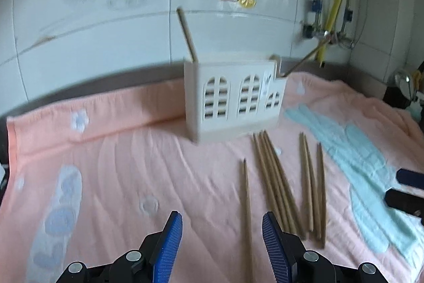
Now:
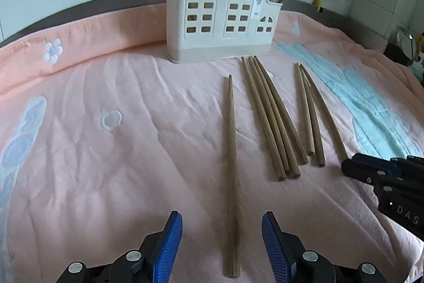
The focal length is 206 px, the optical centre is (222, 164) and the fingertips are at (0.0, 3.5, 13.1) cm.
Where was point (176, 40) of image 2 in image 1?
[195, 124]
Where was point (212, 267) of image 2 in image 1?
out of view
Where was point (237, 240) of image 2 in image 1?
out of view
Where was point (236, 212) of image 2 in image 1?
[253, 281]
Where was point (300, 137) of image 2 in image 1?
[302, 216]
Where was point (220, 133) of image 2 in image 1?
[239, 219]
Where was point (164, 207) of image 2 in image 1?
[201, 281]
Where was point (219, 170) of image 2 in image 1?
[239, 250]
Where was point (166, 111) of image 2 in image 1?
[194, 200]
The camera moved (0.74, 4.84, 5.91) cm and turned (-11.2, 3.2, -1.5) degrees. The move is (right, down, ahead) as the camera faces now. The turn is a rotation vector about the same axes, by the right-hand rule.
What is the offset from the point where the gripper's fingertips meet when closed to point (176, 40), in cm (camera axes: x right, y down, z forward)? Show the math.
In image 1: (195, 124)
Lens distortion: too large to triangulate
Depth by eye ≈ 25.5 cm
Right of the camera ≈ -6.8 cm
Down from the camera ≈ -18.1 cm
Offset = (right, down, depth) - fingertips = (-6.8, -18.1, 25.5) - (0.0, 3.5, 13.1) = (-6.8, -21.6, 12.4) cm
Between the fingers? no
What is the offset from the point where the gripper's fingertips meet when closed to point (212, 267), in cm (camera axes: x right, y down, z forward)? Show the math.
In image 1: out of view, so can't triangulate
Depth by eye ≈ 11.9 cm
Right of the camera ≈ -0.7 cm
Down from the camera ≈ 6.5 cm
Offset = (right, down, depth) - fingertips = (-0.7, 6.5, 11.9) - (0.0, 3.5, 13.1) = (-0.7, 3.0, -1.2) cm
Between the fingers? no
